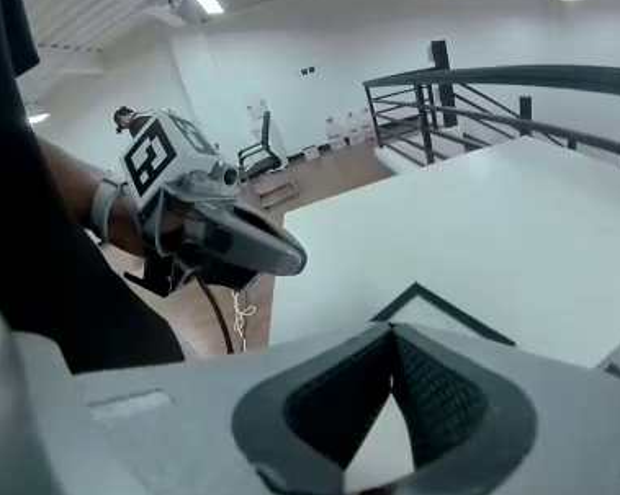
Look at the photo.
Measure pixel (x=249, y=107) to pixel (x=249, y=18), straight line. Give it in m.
1.36 m
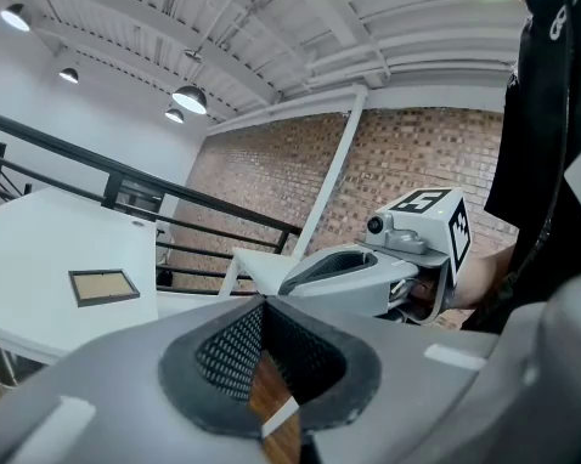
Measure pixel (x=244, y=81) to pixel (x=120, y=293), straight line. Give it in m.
3.09 m
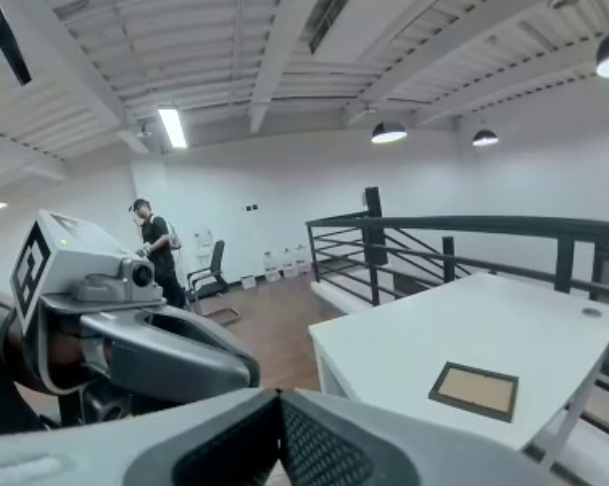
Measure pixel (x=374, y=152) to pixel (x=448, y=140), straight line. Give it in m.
2.22 m
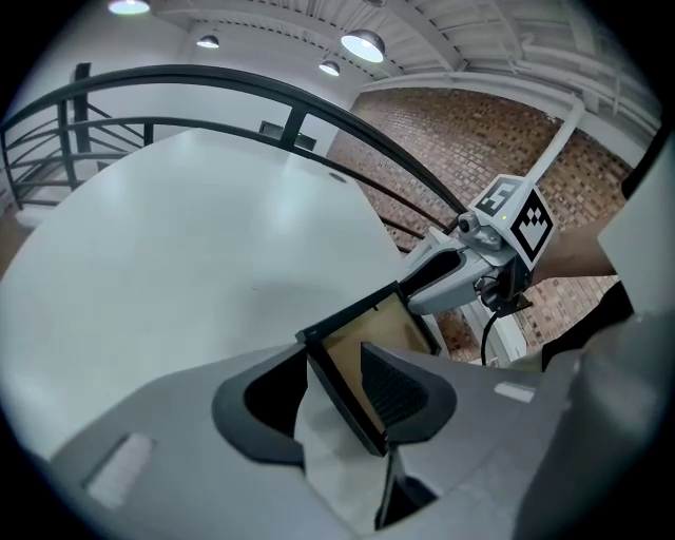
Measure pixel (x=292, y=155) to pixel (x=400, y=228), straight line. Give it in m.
0.91 m
